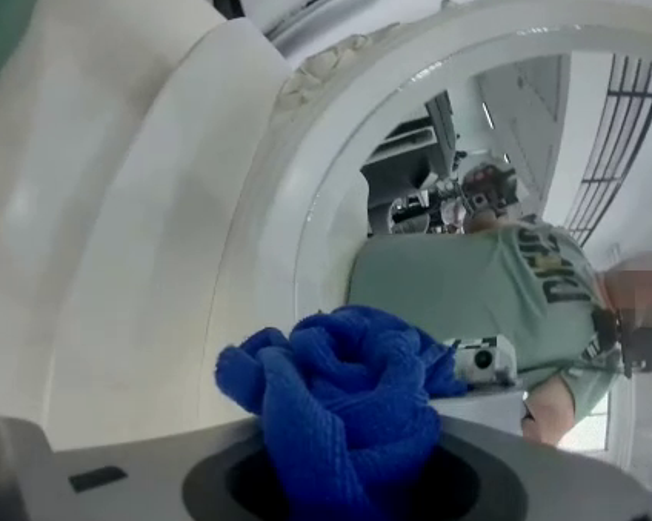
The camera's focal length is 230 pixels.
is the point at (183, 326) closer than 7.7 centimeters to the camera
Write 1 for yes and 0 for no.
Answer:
0
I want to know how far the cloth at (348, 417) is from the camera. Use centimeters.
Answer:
Roughly 6.1 centimeters.
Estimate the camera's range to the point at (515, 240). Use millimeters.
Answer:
Roughly 445 millimeters.
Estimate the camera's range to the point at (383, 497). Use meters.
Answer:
Roughly 0.049 meters.
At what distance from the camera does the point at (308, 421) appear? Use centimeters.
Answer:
Roughly 5.7 centimeters.
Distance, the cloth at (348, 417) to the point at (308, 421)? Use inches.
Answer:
Roughly 0.5 inches.
